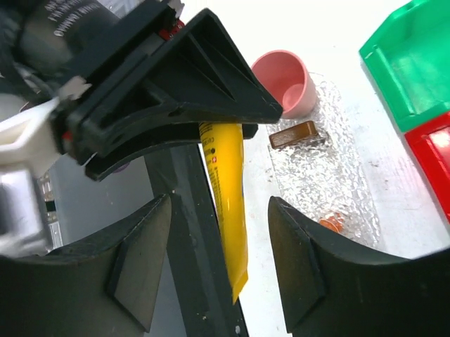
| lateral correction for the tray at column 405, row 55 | right |
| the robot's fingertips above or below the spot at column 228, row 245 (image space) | above |
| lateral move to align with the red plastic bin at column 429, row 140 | right: 23.2 cm |
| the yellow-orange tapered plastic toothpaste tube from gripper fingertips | 4.1 cm |
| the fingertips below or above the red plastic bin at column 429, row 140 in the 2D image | below |
